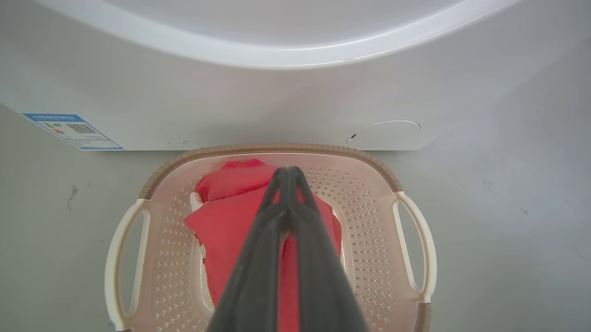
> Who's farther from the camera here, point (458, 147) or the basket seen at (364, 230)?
Point (458, 147).
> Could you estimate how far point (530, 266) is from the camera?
~42.4cm.
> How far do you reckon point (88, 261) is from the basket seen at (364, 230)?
~43.2cm.
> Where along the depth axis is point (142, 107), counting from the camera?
~27.7cm.
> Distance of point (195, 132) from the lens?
~33.8cm.
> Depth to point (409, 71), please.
~23.8cm.
